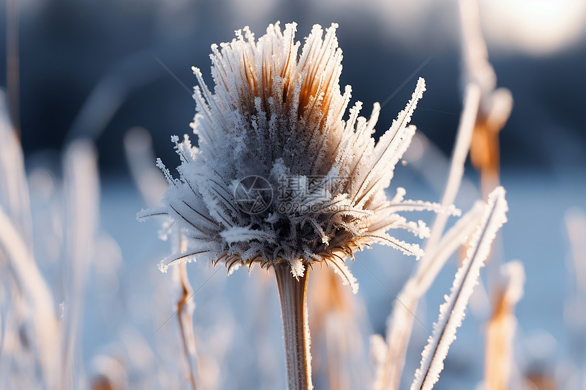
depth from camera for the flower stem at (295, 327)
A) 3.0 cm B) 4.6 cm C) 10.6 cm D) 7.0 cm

C) 10.6 cm

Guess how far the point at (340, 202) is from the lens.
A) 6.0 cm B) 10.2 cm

B) 10.2 cm

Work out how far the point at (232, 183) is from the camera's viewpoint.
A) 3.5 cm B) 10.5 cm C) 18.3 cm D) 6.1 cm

B) 10.5 cm

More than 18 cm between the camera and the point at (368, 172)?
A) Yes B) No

B) No

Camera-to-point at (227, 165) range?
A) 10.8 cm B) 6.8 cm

A) 10.8 cm

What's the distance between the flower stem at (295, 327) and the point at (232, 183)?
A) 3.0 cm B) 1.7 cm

A) 3.0 cm

